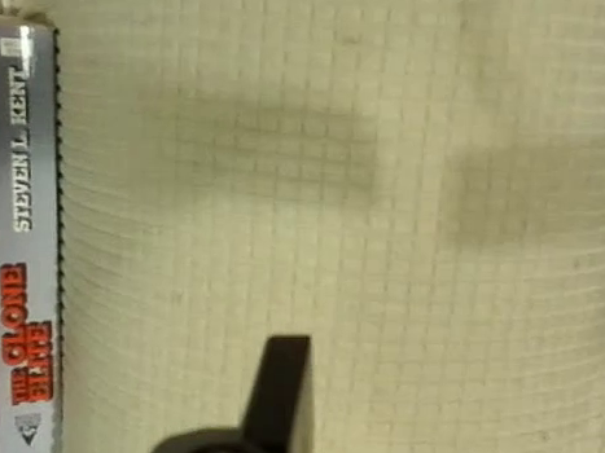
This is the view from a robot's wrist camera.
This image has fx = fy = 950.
how far away is the book at (x=21, y=233) from the camera in this shot
A) 51.8 in
B) 98.1 in
C) 14.5 in
D) 27.4 in
Answer:
C
How far does the camera sit from the spot at (x=22, y=34)?
A) 13.9 in
B) 8.9 in
Answer:
A
the depth at the spot at (x=102, y=115)?
A) 13.3 in
B) 25.0 in
C) 7.1 in
D) 3.8 in
Answer:
A
